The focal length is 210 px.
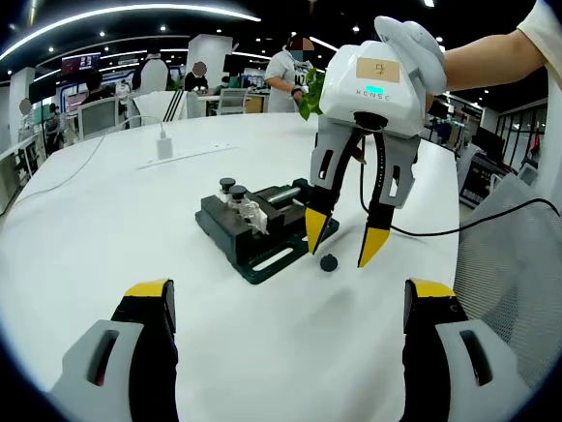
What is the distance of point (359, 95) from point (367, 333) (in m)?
0.18

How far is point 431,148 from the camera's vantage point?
1070mm

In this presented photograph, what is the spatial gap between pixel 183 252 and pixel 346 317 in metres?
0.18

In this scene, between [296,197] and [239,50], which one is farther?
[239,50]

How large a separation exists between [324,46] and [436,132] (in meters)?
3.51

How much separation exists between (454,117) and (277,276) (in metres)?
5.74

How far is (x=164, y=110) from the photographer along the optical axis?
88.5 centimetres

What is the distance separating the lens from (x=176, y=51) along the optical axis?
13.099ft

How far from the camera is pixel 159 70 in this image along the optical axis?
1398mm

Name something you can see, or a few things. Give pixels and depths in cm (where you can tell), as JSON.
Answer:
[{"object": "grey mesh chair", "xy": [525, 261]}, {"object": "stopper", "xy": [329, 263], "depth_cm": 20.6}]

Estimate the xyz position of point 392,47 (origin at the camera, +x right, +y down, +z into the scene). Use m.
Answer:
(0.062, -0.090, 0.074)

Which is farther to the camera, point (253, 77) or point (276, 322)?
point (253, 77)

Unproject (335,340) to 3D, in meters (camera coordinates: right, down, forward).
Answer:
(0.044, 0.109, 0.143)

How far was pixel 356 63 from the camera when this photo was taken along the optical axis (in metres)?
0.09

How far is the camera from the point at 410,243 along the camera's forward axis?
25.5 centimetres

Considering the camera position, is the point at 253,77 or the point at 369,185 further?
the point at 253,77

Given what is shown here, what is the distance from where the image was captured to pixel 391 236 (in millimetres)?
267

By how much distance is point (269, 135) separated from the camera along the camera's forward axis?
0.71 meters
